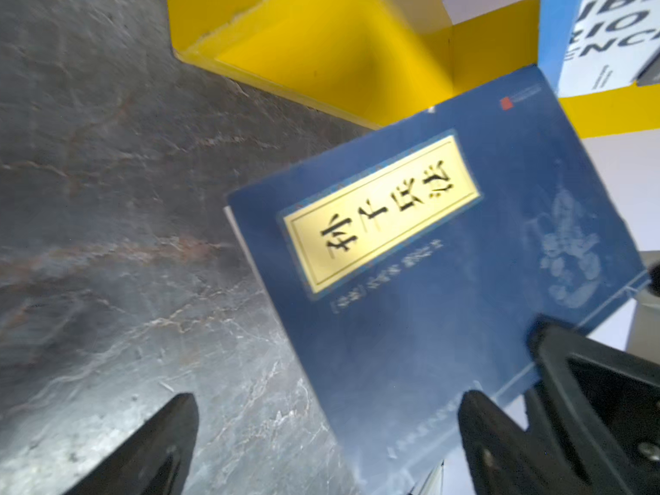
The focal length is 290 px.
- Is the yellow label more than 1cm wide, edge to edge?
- Yes
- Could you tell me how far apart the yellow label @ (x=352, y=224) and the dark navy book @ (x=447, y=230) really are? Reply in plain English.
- Close to 4.6cm.
